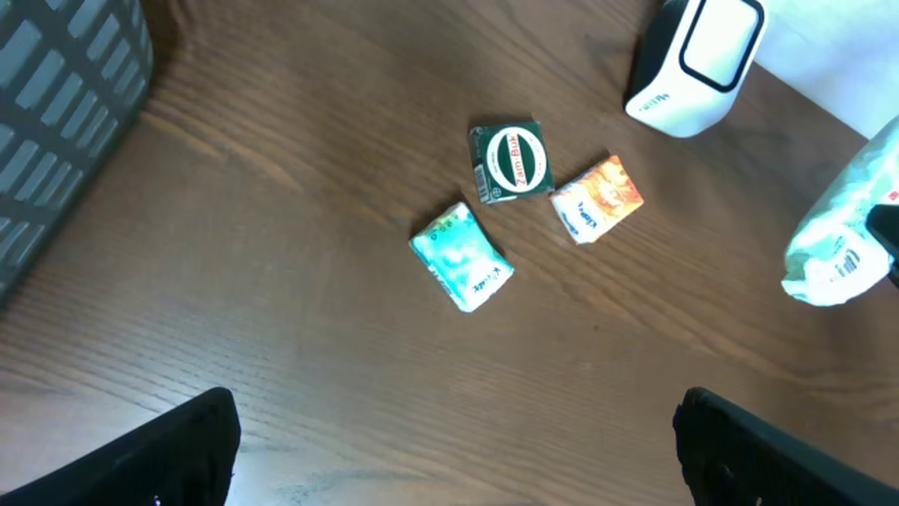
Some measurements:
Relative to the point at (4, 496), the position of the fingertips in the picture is higher.
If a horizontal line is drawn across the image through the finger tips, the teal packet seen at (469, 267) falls above it.
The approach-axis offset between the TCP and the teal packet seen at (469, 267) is 251 mm.
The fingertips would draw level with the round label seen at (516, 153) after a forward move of 320 mm.
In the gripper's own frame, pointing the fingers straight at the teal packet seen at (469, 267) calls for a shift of 13 mm to the right and 97 mm down.
